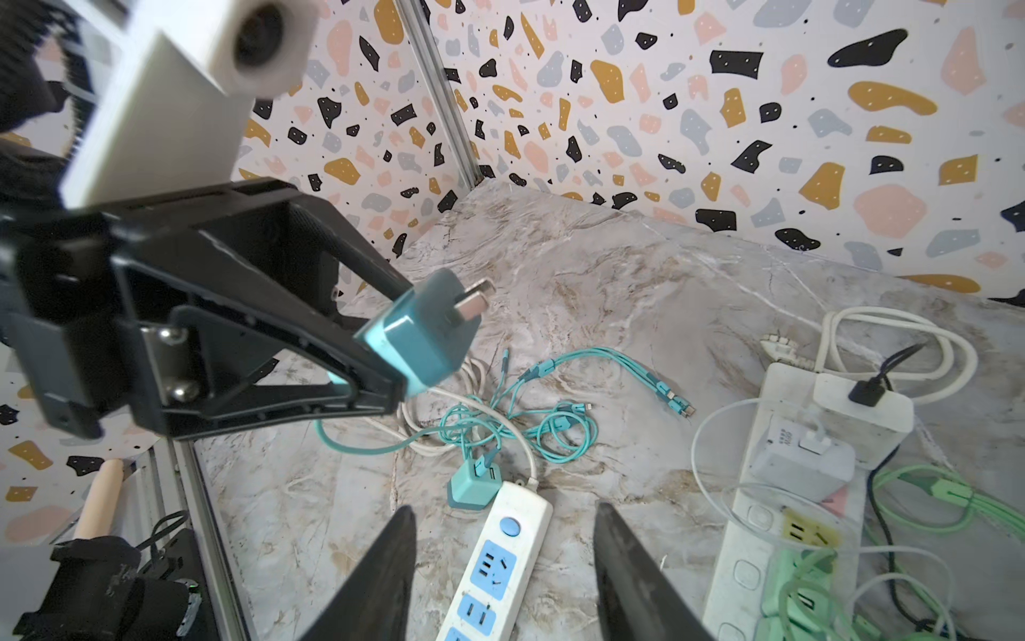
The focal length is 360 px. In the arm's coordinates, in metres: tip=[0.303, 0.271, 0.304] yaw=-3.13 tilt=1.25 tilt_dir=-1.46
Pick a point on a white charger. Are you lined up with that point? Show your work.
White charger: pixel (802, 461)
Where the gripper would land, going straight down: (603, 638)
Error right in the picture ~ 0.161 m
Error up in the picture ~ 0.081 m
Picture right, in the arm's axes = (cos(yaw), sin(yaw)) = (cos(-3.13), sin(-3.13)) = (-1.000, -0.012)
Picture up, in the arm's axes = (-sin(yaw), cos(yaw)) = (0.012, -1.000)
Move = error right * picture right + error up * picture up = 0.161 * (-1.000, -0.012) + 0.081 * (0.012, -1.000) = (-0.160, -0.083) m
Target = tip + move = (0.303, 0.271) + (-0.160, -0.083) = (0.143, 0.188) m
Distance to move = sqrt((-0.160)**2 + (-0.083)**2) = 0.180 m
Lined up (within 0.02 m)? 0.180 >= 0.02, so no
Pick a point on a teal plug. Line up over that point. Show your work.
Teal plug: pixel (422, 335)
Where the gripper would land, going straight down: (603, 638)
Error right in the picture ~ -0.020 m
Error up in the picture ~ 0.043 m
Picture right, in the arm's axes = (cos(yaw), sin(yaw)) = (cos(-3.13), sin(-3.13)) = (-1.000, -0.012)
Picture up, in the arm's axes = (-sin(yaw), cos(yaw)) = (0.012, -1.000)
Move = error right * picture right + error up * picture up = -0.020 * (-1.000, -0.012) + 0.043 * (0.012, -1.000) = (0.021, -0.043) m
Target = tip + move = (0.303, 0.271) + (0.021, -0.043) = (0.324, 0.228) m
Distance to move = sqrt(0.021**2 + (-0.043)**2) = 0.048 m
Lined up already (within 0.02 m)? 0.048 >= 0.02, so no
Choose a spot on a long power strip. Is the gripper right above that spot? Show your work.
Long power strip: pixel (493, 586)
Where the gripper would land, going straight down: (603, 638)
Error right in the picture ~ -0.086 m
Error up in the picture ~ 0.031 m
Picture right, in the arm's axes = (cos(yaw), sin(yaw)) = (cos(-3.13), sin(-3.13)) = (-1.000, -0.012)
Picture up, in the arm's axes = (-sin(yaw), cos(yaw)) = (0.012, -1.000)
Move = error right * picture right + error up * picture up = -0.086 * (-1.000, -0.012) + 0.031 * (0.012, -1.000) = (0.086, -0.030) m
Target = tip + move = (0.303, 0.271) + (0.086, -0.030) = (0.389, 0.241) m
Distance to move = sqrt(0.086**2 + (-0.030)**2) = 0.091 m
Lined up (within 0.02 m)? 0.091 >= 0.02, so no
